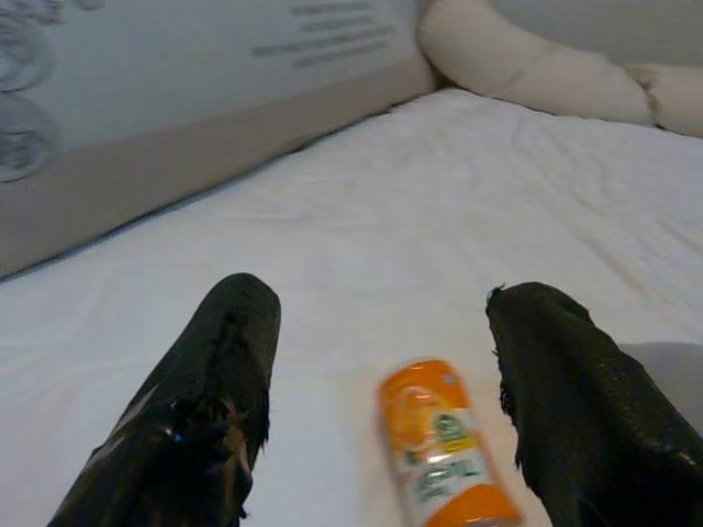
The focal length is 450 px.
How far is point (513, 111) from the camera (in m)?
0.883
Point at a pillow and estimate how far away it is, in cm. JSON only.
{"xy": [491, 57], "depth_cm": 92.3}
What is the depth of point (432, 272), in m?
0.443
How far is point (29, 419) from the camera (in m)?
0.289
